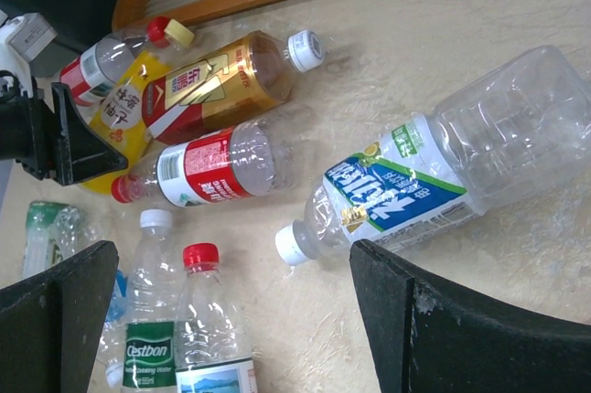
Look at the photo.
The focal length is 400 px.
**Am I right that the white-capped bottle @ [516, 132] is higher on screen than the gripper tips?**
Yes.

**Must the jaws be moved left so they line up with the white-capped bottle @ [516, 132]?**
No.

